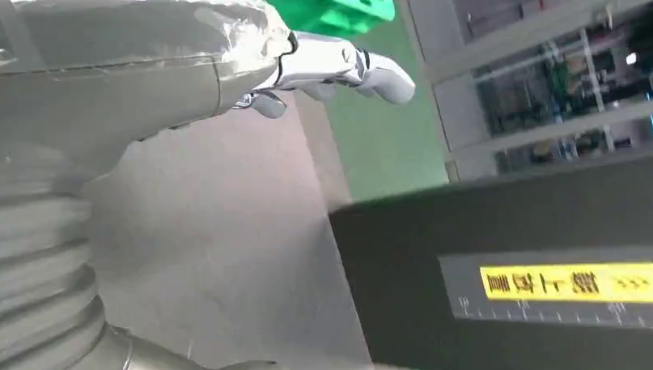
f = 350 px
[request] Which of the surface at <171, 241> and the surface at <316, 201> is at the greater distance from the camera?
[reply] The surface at <316, 201>.
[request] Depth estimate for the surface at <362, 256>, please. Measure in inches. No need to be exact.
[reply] 11 inches.
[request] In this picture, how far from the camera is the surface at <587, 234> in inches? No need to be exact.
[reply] 8 inches.
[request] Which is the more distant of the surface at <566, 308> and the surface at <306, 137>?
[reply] The surface at <306, 137>.
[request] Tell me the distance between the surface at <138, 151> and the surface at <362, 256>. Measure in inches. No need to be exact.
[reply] 7 inches.
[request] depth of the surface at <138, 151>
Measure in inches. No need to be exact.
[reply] 7 inches.
